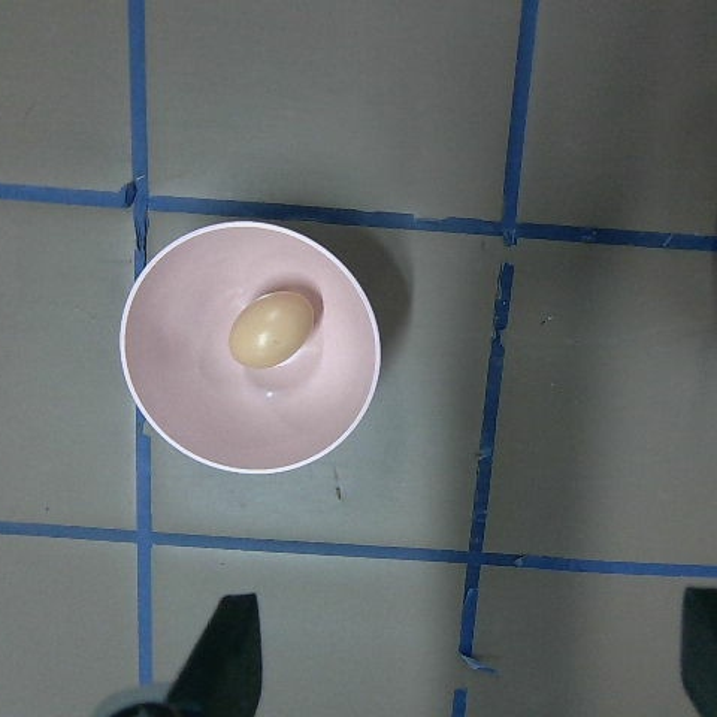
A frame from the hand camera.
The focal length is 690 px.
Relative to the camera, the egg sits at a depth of 42 cm.
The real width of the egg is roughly 6 cm.
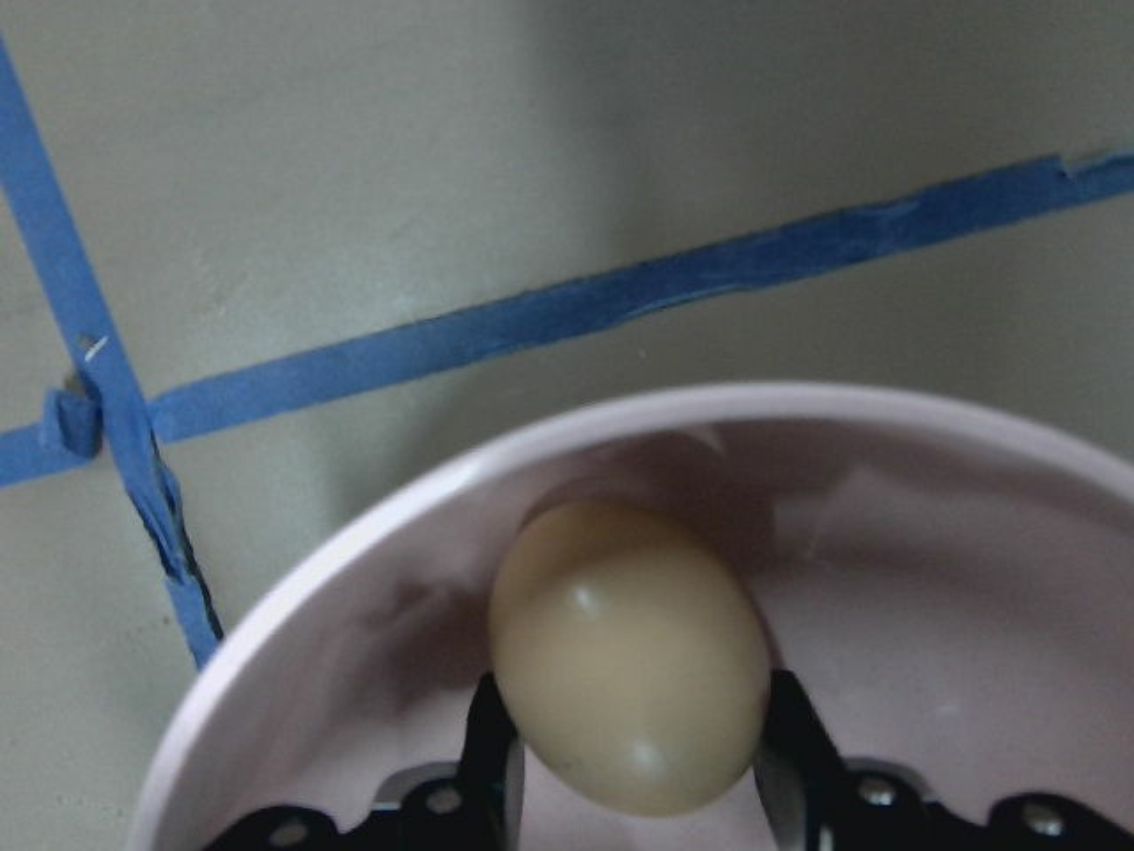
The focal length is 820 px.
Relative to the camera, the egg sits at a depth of 12 cm.
